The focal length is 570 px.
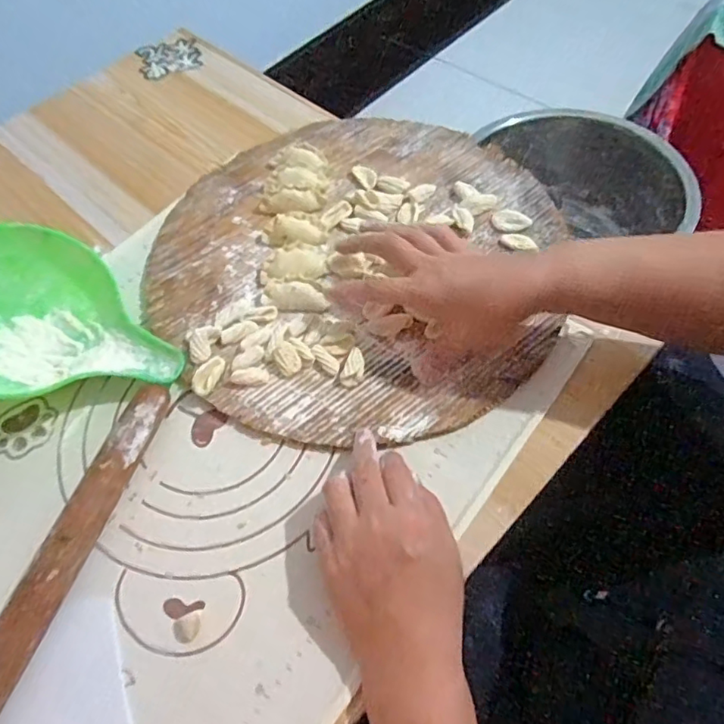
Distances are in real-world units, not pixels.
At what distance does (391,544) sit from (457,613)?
53 millimetres

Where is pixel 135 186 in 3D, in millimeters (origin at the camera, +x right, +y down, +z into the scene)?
(-234, -181, 592)

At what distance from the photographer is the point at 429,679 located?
12.17 inches

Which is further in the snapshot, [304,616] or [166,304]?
[166,304]

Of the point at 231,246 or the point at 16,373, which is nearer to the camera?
the point at 16,373

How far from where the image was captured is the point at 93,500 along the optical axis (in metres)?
0.385

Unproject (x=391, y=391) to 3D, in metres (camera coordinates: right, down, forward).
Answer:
(0.022, 0.022, 0.432)

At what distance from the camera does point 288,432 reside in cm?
42.0

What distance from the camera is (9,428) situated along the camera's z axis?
0.445 metres

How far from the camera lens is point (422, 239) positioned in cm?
43.2

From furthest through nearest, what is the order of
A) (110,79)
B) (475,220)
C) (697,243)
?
1. (110,79)
2. (475,220)
3. (697,243)

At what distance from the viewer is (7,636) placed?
339 millimetres

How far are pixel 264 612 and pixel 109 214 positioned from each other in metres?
0.415

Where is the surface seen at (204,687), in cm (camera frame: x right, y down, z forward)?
(-9.5, 19.6, 34.5)

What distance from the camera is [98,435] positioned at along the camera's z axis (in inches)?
17.17

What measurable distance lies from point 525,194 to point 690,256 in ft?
0.677

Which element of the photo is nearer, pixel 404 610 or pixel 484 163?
pixel 404 610

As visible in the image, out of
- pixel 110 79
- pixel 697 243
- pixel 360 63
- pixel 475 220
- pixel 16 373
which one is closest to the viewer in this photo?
pixel 697 243

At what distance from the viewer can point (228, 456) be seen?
42.3 cm

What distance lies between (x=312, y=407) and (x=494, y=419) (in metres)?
0.136

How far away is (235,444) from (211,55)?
1.708 feet

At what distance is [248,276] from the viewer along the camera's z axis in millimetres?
494

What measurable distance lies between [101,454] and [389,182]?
340 millimetres
